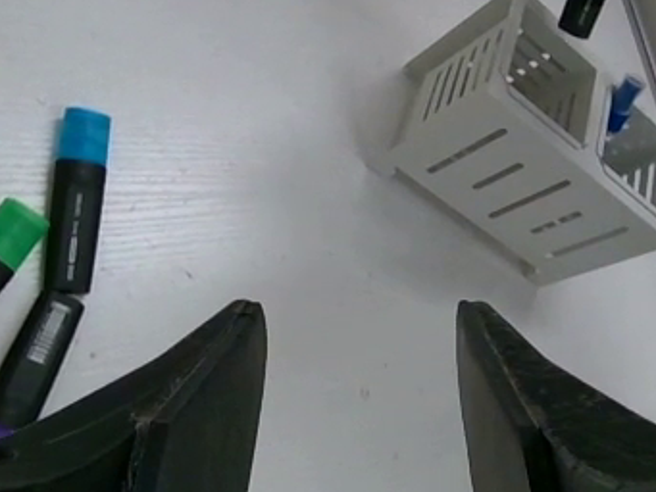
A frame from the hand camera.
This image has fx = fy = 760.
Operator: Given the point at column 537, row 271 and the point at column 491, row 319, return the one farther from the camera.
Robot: the point at column 537, row 271
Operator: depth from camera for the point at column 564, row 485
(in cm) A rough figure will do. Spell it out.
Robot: six centimetres
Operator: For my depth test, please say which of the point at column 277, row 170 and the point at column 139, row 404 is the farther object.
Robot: the point at column 277, row 170
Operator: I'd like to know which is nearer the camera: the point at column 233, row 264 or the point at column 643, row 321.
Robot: the point at column 233, row 264
